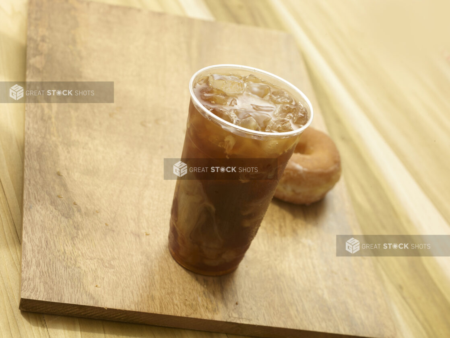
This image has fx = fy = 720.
[request] In this picture, how far from the camera is the glazed donut?
[reply] Depth: 64.8 centimetres.
[request] From where this photo was taken, how far away is the ice cube at (227, 84)?
[reply] About 50.3 centimetres.
[request] What distance separates the spot at pixel (212, 185) from the camera?
[reply] Somewhere near 49.9 centimetres.
[request] Order the clear plastic cup and the spot at pixel (85, 54) by distance to the camera: which is closest?
[reply] The clear plastic cup, I think.
[request] the depth at the spot at pixel (112, 133)?
[reply] Its depth is about 64.0 centimetres.
